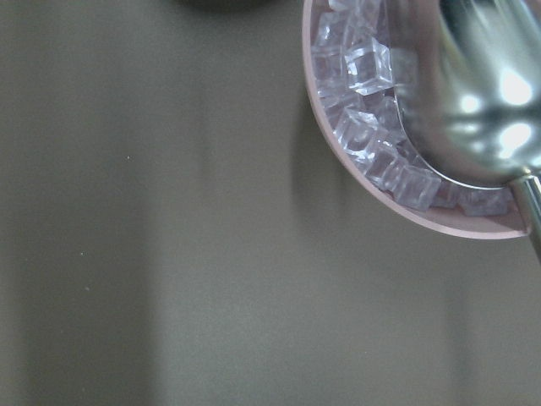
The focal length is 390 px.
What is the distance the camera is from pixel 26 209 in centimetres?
27.1

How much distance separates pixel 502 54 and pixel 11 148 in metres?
0.303

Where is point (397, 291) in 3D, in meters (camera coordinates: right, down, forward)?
(0.097, 0.069, 0.300)

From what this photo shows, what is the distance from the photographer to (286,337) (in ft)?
0.967

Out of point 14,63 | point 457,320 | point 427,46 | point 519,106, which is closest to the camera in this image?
point 519,106

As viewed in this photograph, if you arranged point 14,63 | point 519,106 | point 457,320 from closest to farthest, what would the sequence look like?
1. point 519,106
2. point 14,63
3. point 457,320

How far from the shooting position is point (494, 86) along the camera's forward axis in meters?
0.192

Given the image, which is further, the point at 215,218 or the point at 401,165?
the point at 215,218

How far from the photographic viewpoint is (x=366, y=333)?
30.1 cm

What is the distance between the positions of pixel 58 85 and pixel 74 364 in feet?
0.647

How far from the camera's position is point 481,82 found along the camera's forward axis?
0.195 metres

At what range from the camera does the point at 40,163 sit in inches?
10.61

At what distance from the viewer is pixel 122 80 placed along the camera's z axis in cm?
27.0

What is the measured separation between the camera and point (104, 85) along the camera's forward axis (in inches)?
10.61

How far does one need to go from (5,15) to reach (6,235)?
14.9 cm

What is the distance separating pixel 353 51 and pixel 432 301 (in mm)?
198

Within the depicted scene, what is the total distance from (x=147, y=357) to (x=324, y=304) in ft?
0.446

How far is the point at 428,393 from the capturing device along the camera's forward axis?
1.015ft

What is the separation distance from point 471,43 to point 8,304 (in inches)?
13.11

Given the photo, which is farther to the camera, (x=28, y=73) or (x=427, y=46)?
(x=28, y=73)

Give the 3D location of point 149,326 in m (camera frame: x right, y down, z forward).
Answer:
(-0.089, 0.091, 0.285)

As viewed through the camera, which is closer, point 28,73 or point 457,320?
point 28,73

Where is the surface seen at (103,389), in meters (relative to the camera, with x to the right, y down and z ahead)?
(-0.123, 0.137, 0.285)
